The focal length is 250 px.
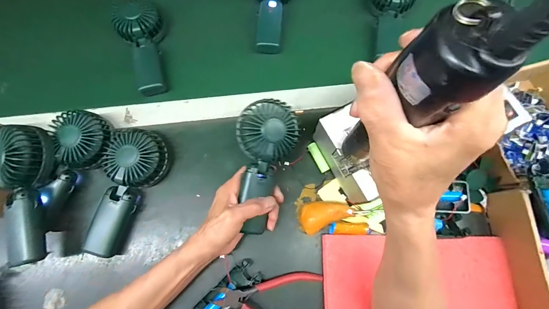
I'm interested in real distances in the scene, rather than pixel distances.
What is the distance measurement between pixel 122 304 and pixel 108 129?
24.7 cm

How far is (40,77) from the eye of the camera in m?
0.976

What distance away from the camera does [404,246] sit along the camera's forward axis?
0.713ft

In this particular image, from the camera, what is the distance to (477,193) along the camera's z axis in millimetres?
384

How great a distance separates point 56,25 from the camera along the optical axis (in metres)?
0.903

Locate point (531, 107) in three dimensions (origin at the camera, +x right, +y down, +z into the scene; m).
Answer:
(0.400, -0.073, 0.395)

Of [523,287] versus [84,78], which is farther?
[84,78]

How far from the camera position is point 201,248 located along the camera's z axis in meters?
0.317

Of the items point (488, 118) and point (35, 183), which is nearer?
point (488, 118)

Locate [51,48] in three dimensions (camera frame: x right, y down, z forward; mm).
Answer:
(-820, -390, 937)

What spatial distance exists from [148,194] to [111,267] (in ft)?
0.367

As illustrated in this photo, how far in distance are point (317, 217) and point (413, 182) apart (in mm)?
211

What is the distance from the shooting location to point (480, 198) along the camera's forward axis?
382 millimetres

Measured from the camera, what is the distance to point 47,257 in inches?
14.31

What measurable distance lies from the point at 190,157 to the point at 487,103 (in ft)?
1.194

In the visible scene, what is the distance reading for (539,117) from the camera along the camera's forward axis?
39.8cm

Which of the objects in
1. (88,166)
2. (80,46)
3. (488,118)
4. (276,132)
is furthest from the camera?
(80,46)

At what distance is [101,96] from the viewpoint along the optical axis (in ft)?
4.170

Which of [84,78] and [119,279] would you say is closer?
[119,279]

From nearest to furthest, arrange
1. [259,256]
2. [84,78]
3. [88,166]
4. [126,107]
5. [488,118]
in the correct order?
[488,118], [88,166], [126,107], [259,256], [84,78]

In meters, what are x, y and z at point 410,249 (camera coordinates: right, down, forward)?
(0.115, 0.081, 0.215)

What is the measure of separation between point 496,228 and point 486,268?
0.207 feet

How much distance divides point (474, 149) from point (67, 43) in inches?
51.88
